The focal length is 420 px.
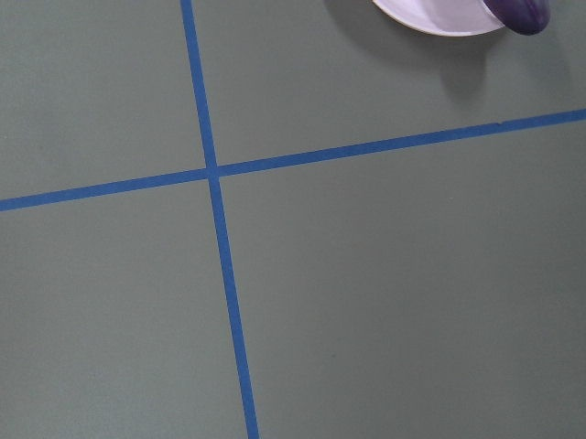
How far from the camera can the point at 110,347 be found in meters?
0.392

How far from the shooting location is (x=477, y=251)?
39.3 cm

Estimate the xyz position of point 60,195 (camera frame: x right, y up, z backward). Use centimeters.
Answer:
(-21.4, 2.4, -39.1)

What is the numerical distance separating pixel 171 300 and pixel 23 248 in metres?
0.146

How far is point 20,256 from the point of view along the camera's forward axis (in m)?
0.392

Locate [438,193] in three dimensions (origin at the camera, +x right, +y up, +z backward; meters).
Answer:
(0.134, 0.026, -0.393)

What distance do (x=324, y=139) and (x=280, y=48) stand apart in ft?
0.306

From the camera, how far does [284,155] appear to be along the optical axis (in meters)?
0.393

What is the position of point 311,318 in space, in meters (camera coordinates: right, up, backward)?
(0.017, -0.090, -0.393)

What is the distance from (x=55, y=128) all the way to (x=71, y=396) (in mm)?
249

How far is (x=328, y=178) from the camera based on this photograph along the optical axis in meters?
0.393

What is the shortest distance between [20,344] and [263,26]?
370mm

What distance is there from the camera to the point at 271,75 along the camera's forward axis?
15.48 inches

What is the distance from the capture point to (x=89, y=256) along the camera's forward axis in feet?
1.287

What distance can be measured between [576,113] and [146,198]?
40.6cm

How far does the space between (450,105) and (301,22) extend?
157mm

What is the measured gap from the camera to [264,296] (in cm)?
39.3

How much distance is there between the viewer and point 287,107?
39.3 centimetres
